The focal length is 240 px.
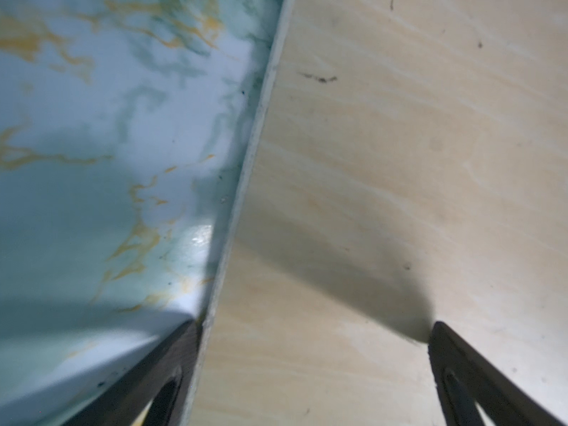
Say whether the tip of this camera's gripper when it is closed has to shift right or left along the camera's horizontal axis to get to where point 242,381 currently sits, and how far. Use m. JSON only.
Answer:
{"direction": "left", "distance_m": 0.028}

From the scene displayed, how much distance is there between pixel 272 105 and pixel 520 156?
10.0 centimetres

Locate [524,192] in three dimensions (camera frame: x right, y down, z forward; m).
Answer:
(0.101, -0.008, 0.089)

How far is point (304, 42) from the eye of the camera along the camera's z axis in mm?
77

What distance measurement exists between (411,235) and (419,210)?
0.034ft

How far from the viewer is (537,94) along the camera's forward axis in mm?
80

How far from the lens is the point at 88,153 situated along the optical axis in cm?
6.5

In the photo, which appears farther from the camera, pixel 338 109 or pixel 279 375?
pixel 279 375

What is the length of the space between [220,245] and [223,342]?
4.0 cm

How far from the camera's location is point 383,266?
0.10m

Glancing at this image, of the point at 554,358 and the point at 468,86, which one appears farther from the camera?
the point at 554,358

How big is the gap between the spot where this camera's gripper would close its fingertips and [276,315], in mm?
15

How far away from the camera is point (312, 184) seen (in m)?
0.09

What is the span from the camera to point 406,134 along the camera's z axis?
0.279ft

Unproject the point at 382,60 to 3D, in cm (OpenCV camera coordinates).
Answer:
(3.6, -5.2, 8.0)

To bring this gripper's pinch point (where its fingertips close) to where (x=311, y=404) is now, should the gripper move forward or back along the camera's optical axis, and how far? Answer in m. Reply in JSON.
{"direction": "forward", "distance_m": 0.019}

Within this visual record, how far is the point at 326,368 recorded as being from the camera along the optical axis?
0.370ft

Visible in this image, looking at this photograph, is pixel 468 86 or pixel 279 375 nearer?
pixel 468 86

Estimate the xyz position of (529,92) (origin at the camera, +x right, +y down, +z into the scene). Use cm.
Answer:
(9.5, -4.4, 8.0)

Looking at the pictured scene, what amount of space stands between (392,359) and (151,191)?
121 mm

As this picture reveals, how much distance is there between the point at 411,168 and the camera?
88 mm

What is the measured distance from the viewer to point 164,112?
6.9 centimetres

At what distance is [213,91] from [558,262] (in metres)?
0.16

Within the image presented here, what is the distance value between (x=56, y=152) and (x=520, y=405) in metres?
0.13

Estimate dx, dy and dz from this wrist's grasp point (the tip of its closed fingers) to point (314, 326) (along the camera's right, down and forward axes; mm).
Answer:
(4, 1, 9)
